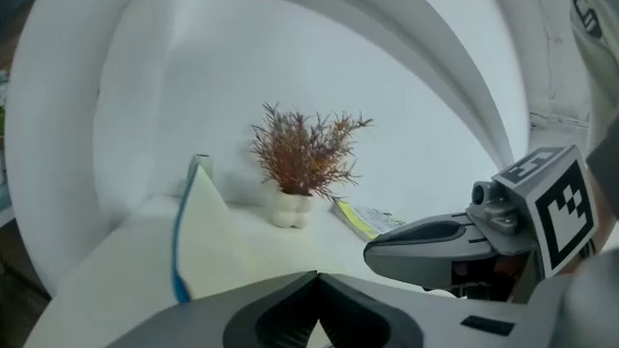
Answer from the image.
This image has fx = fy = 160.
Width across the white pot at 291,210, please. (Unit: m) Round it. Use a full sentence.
The width of the white pot at 291,210 is 0.09 m.
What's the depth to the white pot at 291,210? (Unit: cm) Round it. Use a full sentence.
Looking through the camera, the white pot at 291,210 is about 35 cm away.
